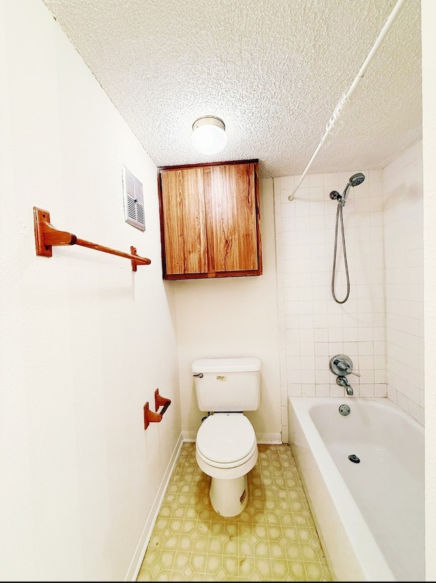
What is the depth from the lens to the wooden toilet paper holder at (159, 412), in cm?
105.1
